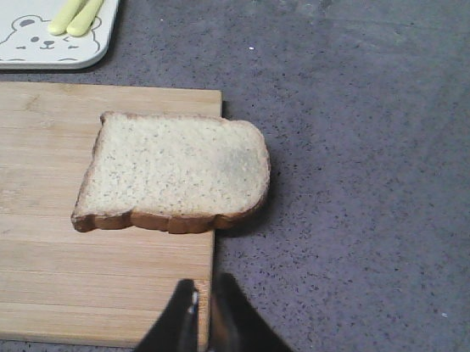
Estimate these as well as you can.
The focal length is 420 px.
Prompt: teleop check: sideways distance from claw to the bear drawing? (in mm)
Response: left by 196 mm

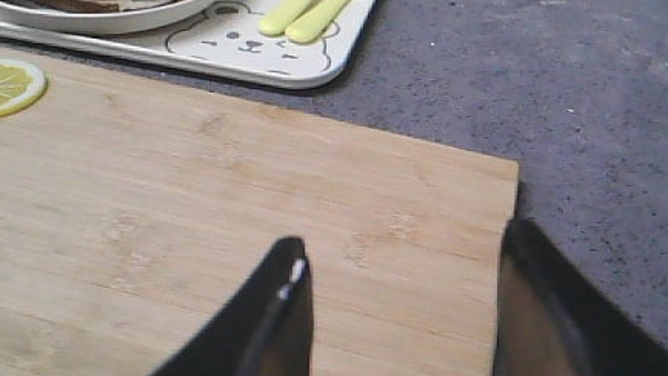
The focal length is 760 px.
Prompt: teleop check: sideways distance from claw to the cutting board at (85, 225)? (in mm)
Response: left by 148 mm

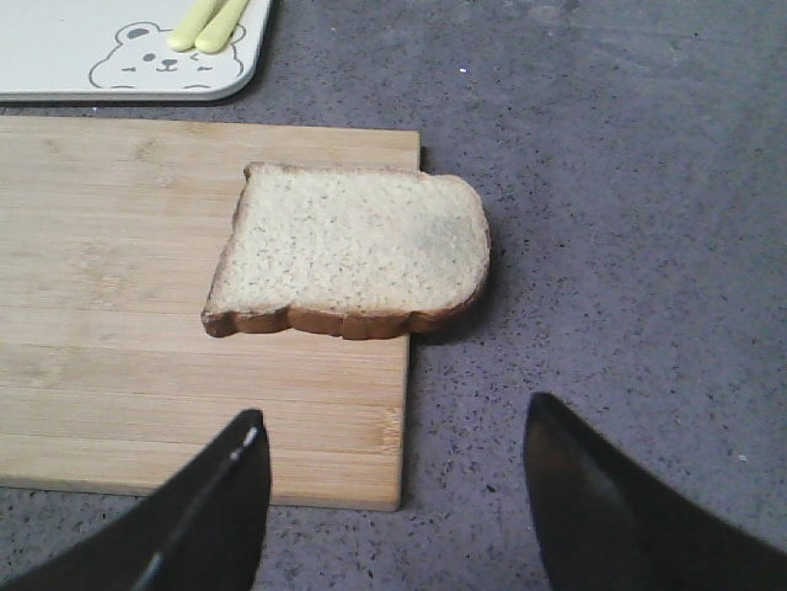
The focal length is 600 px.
Prompt: teleop check: sideways distance from claw to the cutting board at (118, 387)? (in mm)
Response: left by 131 mm

